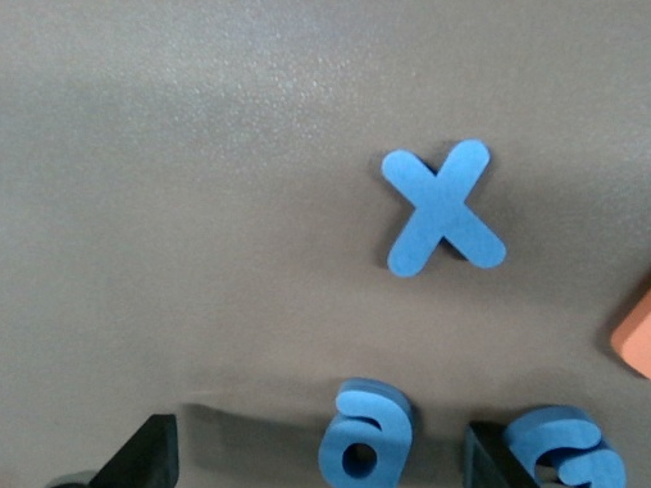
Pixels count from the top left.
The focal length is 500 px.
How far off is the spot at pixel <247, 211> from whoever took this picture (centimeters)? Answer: Approximately 14.0 centimeters.
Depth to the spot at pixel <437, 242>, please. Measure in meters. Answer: It's 0.124 meters away.
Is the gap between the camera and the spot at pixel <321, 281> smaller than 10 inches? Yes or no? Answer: yes
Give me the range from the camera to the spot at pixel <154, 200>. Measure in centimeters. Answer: Depth: 14.5 centimeters.
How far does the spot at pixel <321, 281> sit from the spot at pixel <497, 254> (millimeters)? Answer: Around 48 millimeters.
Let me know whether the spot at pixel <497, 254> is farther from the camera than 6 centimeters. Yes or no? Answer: yes
